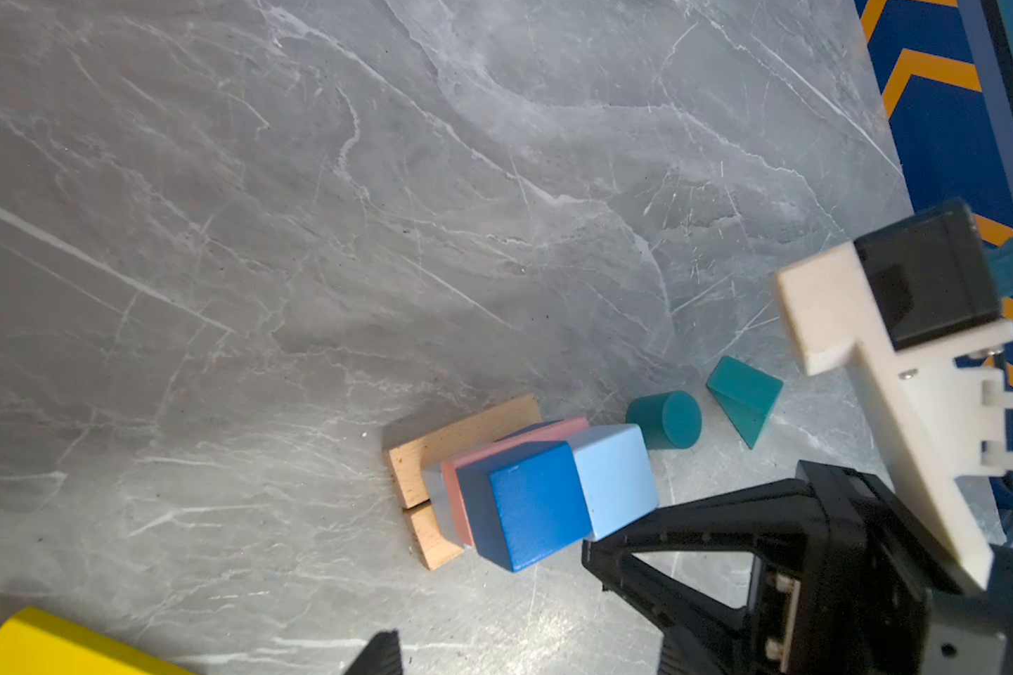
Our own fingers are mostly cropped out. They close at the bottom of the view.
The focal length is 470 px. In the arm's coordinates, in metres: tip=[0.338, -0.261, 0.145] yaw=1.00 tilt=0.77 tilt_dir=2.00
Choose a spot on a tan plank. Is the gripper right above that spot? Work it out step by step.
Tan plank: at (439, 550)
Where the gripper would land: (388, 558)
Gap right in the picture: about 0.018 m
Gap up in the picture: about 0.004 m
Picture right, in the arm's axes = (cos(yaw), sin(yaw)) = (cos(1.00), sin(1.00)) = (0.540, 0.841)
Picture up, in the arm's axes = (-sin(yaw), cos(yaw)) = (-0.841, 0.540)
Move = gap right * picture right + gap up * picture up = 0.018 * (0.540, 0.841) + 0.004 * (-0.841, 0.540) = (0.006, 0.017) m
Target = tip + move = (0.338, -0.261) + (0.006, 0.017) = (0.344, -0.244) m
Length of the move = sqrt(0.006^2 + 0.017^2) = 0.018 m
Lined up (within 0.02 m)? 0.018 < 0.02, so yes
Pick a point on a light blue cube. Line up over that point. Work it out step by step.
Light blue cube: at (612, 465)
Where the gripper would land: (388, 558)
Gap right in the picture: about 0.052 m
Gap up in the picture: about 0.037 m
Picture right, in the arm's axes = (cos(yaw), sin(yaw)) = (cos(1.00), sin(1.00)) = (0.540, 0.841)
Picture up, in the arm's axes = (-sin(yaw), cos(yaw)) = (-0.841, 0.540)
Move = gap right * picture right + gap up * picture up = 0.052 * (0.540, 0.841) + 0.037 * (-0.841, 0.540) = (-0.003, 0.064) m
Target = tip + move = (0.338, -0.261) + (-0.003, 0.064) = (0.335, -0.197) m
Length of the move = sqrt((-0.003)^2 + 0.064^2) = 0.064 m
Lined up to begin with (within 0.02 m)? 0.064 >= 0.02, so no
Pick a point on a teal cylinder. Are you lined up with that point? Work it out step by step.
Teal cylinder: at (668, 418)
Where the gripper would land: (388, 558)
Gap right in the picture: about 0.137 m
Gap up in the picture: about 0.061 m
Picture right, in the arm's axes = (cos(yaw), sin(yaw)) = (cos(1.00), sin(1.00)) = (0.540, 0.841)
Picture up, in the arm's axes = (-sin(yaw), cos(yaw)) = (-0.841, 0.540)
Move = gap right * picture right + gap up * picture up = 0.137 * (0.540, 0.841) + 0.061 * (-0.841, 0.540) = (0.023, 0.148) m
Target = tip + move = (0.338, -0.261) + (0.023, 0.148) = (0.361, -0.113) m
Length of the move = sqrt(0.023^2 + 0.148^2) = 0.150 m
Lined up (within 0.02 m)? 0.150 >= 0.02, so no
